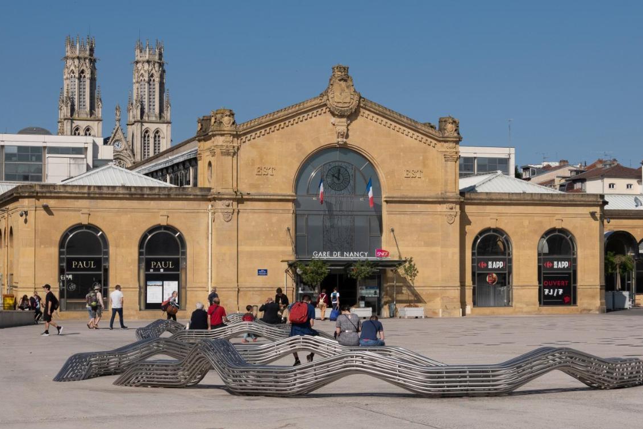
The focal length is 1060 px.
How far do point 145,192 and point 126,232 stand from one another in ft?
7.30

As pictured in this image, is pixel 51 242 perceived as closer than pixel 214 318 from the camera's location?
No

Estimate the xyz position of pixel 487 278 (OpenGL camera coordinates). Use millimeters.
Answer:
(9096, -3514, -57908)

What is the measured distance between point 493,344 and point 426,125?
26026 millimetres

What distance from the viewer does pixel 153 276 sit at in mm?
53525

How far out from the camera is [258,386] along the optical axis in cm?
1785

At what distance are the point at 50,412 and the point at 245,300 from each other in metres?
37.3

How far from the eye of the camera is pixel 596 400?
17.3 metres

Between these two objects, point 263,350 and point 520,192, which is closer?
point 263,350

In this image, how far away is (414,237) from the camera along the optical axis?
5598 cm

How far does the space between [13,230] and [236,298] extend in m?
12.0

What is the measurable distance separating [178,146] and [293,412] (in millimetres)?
58622

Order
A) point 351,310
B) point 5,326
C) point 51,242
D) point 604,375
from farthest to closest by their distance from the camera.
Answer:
1. point 51,242
2. point 5,326
3. point 351,310
4. point 604,375

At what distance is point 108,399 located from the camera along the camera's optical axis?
58.0 ft

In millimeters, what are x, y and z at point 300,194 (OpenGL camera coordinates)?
(-1104, 1030, -54921)

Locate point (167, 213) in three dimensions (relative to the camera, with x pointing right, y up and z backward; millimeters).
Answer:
(-7847, 58, -53989)

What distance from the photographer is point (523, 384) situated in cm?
1857

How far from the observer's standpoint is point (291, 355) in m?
27.5

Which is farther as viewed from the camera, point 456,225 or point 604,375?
point 456,225

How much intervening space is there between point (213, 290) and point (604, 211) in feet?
105

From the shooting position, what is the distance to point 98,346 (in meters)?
30.4

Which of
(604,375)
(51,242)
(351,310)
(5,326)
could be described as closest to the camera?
(604,375)

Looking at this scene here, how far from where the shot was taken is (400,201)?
55774mm
